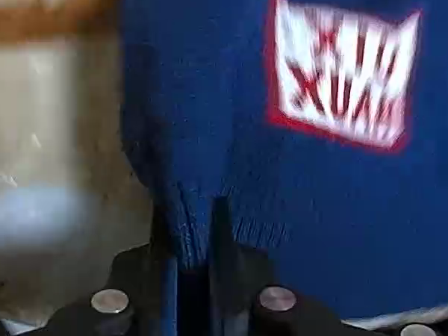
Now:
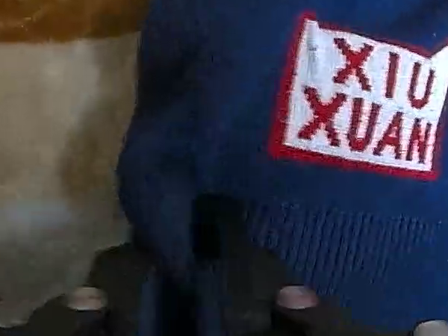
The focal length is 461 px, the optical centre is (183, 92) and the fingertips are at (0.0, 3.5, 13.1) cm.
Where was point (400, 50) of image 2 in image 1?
[366, 30]
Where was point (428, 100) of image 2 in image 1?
[394, 73]
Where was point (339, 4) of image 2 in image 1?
out of view
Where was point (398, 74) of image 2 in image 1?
[365, 51]
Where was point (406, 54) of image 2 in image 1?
[371, 35]
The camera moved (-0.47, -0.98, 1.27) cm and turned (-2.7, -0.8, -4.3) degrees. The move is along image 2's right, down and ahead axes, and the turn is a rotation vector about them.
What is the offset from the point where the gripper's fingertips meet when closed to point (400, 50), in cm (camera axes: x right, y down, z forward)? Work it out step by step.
Same point in image 1: (366, 30)
Lens distortion: too large to triangulate
Depth by eye ≈ 14.6 cm
Right of the camera ≈ 7.5 cm
Down from the camera ≈ -1.4 cm
Offset = (right, down, depth) − fingertips = (7.5, -1.4, 14.6) − (0.0, 3.5, 13.1) = (7.5, -4.9, 1.5) cm
Between the fingers? no
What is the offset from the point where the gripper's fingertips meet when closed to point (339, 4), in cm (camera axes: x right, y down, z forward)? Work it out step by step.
Same point in image 1: out of view, so can't triangulate
Depth by eye ≈ 14.5 cm
Right of the camera ≈ 5.2 cm
Down from the camera ≈ -2.9 cm
Offset = (right, down, depth) − fingertips = (5.2, -2.9, 14.5) − (0.0, 3.5, 13.1) = (5.2, -6.4, 1.4) cm
Between the fingers? no
